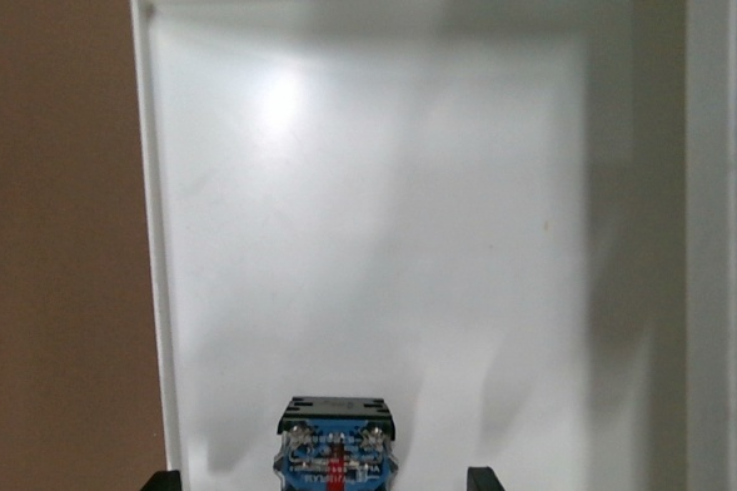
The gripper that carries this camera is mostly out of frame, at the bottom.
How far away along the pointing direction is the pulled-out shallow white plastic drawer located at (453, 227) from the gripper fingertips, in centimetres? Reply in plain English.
Looking down the gripper's axis, the fingertips are behind the pulled-out shallow white plastic drawer located at (453, 227) by 5.7 centimetres.
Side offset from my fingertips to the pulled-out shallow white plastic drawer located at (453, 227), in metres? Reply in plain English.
Laterally, the pulled-out shallow white plastic drawer located at (453, 227) lies away from the gripper tips by 0.053 metres right.
